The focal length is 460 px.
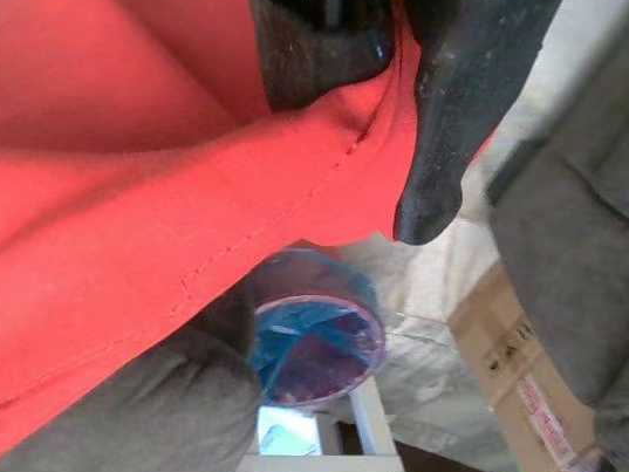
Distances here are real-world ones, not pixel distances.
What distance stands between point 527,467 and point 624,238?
506mm

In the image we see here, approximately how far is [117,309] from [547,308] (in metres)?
0.73

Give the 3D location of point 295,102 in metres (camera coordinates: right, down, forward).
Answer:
(-0.002, -0.018, 0.062)

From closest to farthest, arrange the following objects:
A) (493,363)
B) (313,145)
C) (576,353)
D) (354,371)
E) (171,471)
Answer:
(313,145)
(171,471)
(576,353)
(354,371)
(493,363)

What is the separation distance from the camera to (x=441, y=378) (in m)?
1.29

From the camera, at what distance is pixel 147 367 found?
0.34 meters

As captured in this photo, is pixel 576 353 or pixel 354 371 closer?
pixel 576 353

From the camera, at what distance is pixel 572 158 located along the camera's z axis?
2.400 feet

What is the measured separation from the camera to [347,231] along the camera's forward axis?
0.07 meters

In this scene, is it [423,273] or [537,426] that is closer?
[537,426]

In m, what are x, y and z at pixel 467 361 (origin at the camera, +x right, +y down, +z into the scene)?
(0.351, 0.287, 1.046)

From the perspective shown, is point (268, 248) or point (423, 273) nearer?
point (268, 248)

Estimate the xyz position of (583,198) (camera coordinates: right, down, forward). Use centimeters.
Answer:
(40.7, -5.7, 67.9)

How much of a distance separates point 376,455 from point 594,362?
0.48 meters

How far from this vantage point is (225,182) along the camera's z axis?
0.202 feet

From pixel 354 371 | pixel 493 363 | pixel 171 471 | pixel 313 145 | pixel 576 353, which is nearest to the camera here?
pixel 313 145

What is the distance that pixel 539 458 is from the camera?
83.8cm

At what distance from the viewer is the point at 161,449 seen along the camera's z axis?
1.128 ft

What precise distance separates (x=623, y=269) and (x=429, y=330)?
61.5 cm

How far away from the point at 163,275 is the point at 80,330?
2.1cm

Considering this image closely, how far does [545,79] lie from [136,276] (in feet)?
3.00

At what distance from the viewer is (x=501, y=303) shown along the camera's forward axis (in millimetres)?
993

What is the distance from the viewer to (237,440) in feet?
1.23
